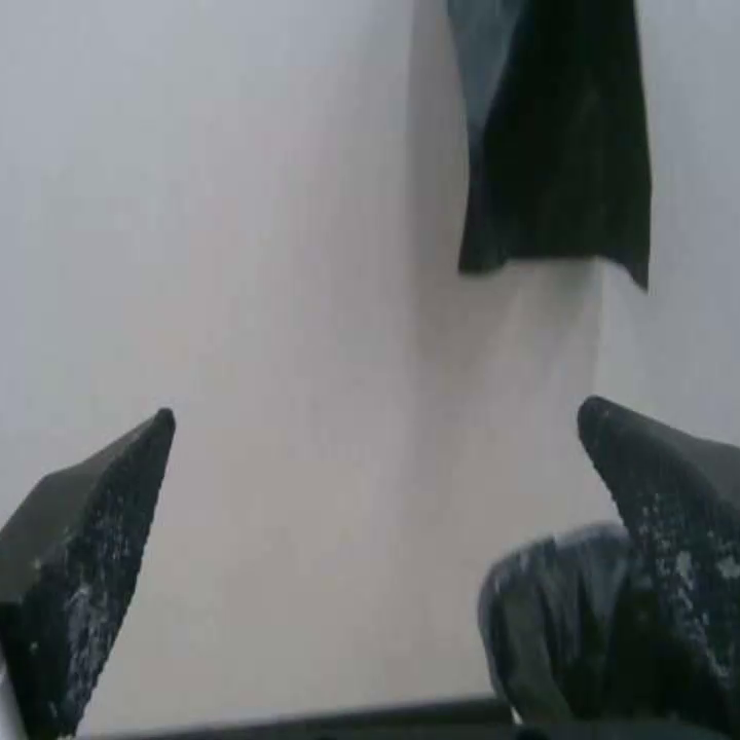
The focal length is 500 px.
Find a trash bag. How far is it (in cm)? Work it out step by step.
Pixel: (551, 70)
Edges: (469, 147), (647, 139)
Span in the image = sqrt((647 - 469)**2 + (147 - 139)**2) = 178 px
True span ~ 12.6 cm
Depth = focal length * true span / span in the image = 500 * 12.6 / 178 = 35.4 cm
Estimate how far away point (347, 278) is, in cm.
42.3
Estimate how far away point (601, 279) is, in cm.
48.4
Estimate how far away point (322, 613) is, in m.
0.502
